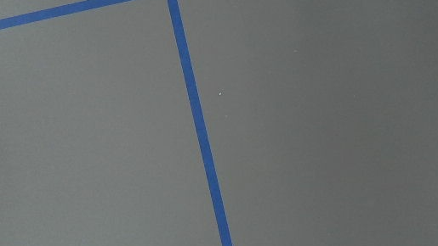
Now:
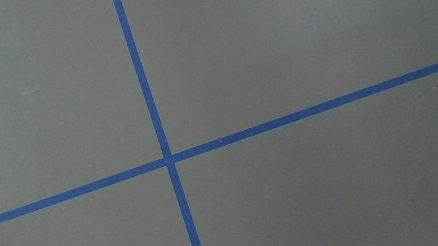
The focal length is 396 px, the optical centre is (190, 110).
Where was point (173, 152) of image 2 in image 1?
out of view
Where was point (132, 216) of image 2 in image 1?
[120, 46]
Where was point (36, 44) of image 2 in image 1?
out of view
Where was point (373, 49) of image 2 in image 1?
out of view
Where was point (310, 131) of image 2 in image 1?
out of view
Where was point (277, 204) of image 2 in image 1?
[287, 50]
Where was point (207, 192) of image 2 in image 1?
[209, 28]
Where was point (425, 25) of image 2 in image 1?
out of view
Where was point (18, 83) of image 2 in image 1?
out of view
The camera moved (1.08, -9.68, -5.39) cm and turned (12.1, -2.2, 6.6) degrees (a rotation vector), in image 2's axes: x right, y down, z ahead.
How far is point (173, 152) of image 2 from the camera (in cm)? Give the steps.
In image 1: out of view, so can't triangulate
Estimated depth ≈ 47.6 cm
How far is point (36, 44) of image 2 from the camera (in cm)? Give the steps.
In image 1: out of view, so can't triangulate
Estimated depth ≈ 51.9 cm
